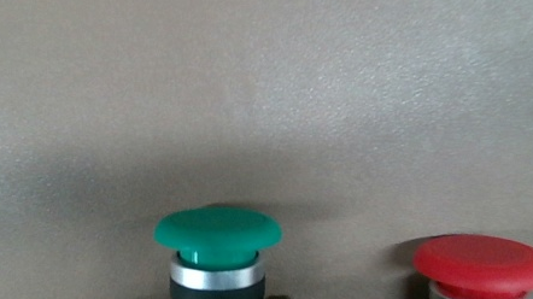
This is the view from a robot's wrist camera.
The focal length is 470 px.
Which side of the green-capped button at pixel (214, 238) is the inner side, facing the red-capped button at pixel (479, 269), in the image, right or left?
right
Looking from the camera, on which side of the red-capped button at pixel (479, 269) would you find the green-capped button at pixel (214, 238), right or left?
left
